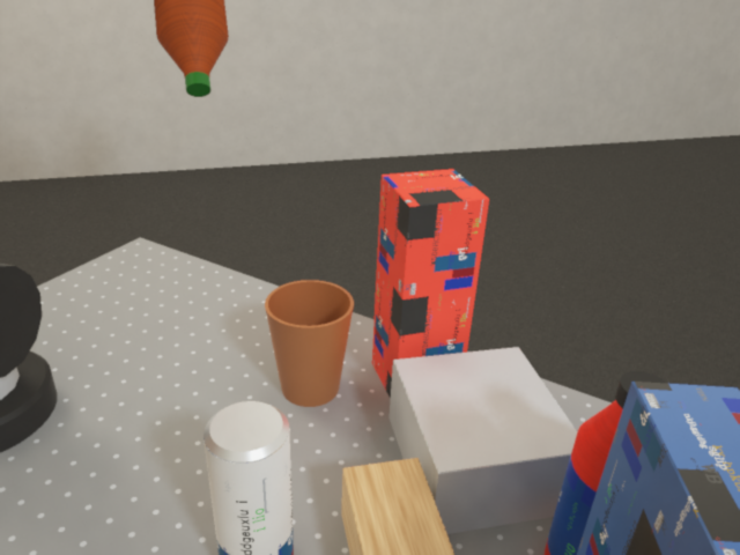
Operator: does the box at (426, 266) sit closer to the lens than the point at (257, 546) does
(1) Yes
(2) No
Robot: (2)
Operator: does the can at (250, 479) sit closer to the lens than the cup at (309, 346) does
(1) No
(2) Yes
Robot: (2)
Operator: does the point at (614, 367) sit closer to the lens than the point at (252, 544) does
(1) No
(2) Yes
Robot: (1)
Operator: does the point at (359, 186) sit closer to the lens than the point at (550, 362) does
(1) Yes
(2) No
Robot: (2)
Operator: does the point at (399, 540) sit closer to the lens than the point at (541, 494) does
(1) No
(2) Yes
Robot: (2)
